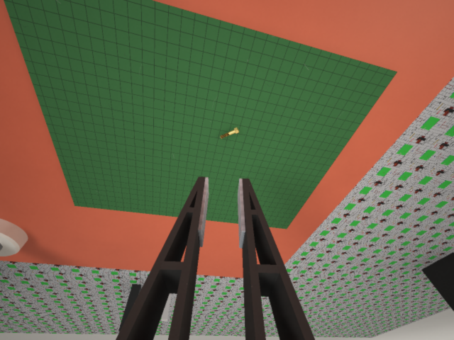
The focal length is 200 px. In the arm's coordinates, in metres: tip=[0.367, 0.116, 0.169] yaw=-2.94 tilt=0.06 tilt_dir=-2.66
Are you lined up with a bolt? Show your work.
Bolt: at (230, 132)
Going straight down, the gripper lands at: (220, 111)
Gap right in the picture ~ 0.013 m
Gap up in the picture ~ -0.024 m
Picture right, in the arm's axes = (cos(yaw), sin(yaw)) = (cos(-2.94), sin(-2.94)) = (-0.980, -0.200)
Picture up, in the arm's axes = (-sin(yaw), cos(yaw)) = (0.200, -0.980)
Move = gap right * picture right + gap up * picture up = 0.013 * (-0.980, -0.200) + (-0.024) * (0.200, -0.980) = (-0.018, 0.021) m
New position = tip + move = (0.367, 0.116) + (-0.018, 0.021) = (0.349, 0.137) m
Distance to move = sqrt((-0.018)**2 + 0.021**2) = 0.028 m
Lined up (within 0.02 m)? 0.028 >= 0.02, so no
